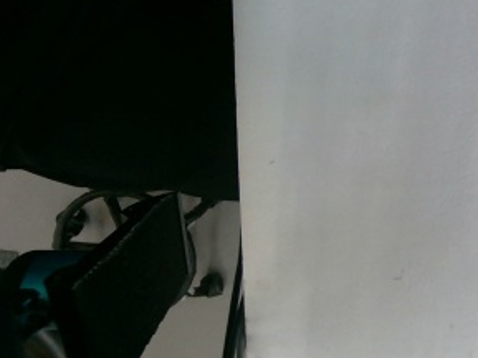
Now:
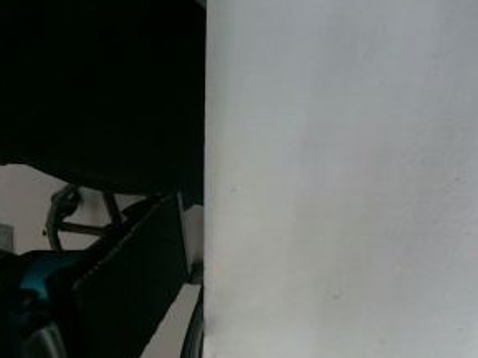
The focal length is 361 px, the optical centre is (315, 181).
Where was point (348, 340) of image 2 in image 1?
[412, 328]
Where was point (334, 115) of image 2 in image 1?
[385, 60]
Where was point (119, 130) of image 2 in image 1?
[129, 119]
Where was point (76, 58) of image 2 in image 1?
[76, 40]
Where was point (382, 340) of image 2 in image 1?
[452, 324]
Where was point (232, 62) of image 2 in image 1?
[262, 7]
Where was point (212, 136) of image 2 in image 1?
[243, 99]
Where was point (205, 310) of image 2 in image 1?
[246, 307]
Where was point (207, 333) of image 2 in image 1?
[249, 335]
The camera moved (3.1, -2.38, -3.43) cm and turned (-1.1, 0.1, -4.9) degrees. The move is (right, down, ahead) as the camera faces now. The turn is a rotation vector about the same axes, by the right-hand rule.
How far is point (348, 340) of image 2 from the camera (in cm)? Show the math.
Same point in image 1: (412, 328)
Lens distortion: small
Corrected for the turn = (412, 328) rotated by (1.1, -0.1, 4.9) degrees = (398, 328)
Parallax in x = 398 − 348 = 50 px
Pixels from centre = 398 − 315 = 83 px
Depth = (focal length × move right − pixels from centre × move ahead) ÷ parallax = (361 × 3.1 − 83 × (-3.43)) ÷ 50 = (1119.1 − (-284.69)) ÷ 50 = 1403.79 ÷ 50 = 28.1 cm
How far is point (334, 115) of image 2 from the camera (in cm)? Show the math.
Same point in image 1: (385, 60)
Lens distortion: small
Corrected for the turn = (385, 60) rotated by (1.1, -0.1, 4.9) degrees = (395, 59)
Parallax in x = 395 − 334 = 61 px
Pixels from centre = 395 − 315 = 80 px
Depth = (focal length × move right − pixels from centre × move ahead) ÷ parallax = (361 × 3.1 − 80 × (-3.43)) ÷ 61 = (1119.1 − (-274.4)) ÷ 61 = 1393.5 ÷ 61 = 22.8 cm
